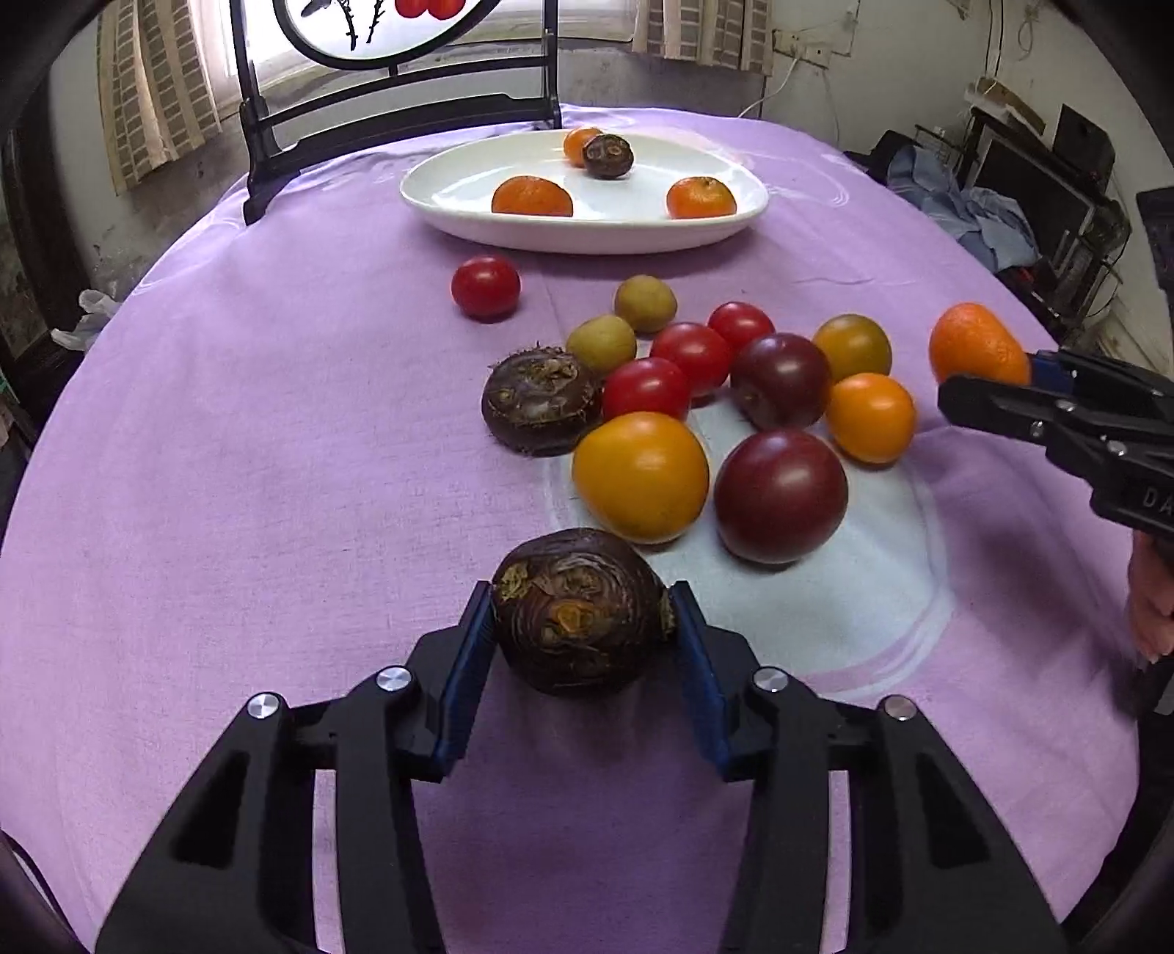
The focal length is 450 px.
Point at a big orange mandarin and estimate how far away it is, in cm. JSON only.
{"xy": [642, 468], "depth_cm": 11.6}
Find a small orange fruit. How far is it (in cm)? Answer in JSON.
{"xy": [870, 409], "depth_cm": 14.0}
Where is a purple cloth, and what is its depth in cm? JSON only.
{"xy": [266, 485], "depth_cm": 14.3}
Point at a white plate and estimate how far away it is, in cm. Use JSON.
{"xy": [442, 180], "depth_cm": 27.6}
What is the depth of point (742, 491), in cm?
11.5
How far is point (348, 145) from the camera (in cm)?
35.1
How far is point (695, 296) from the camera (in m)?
0.21
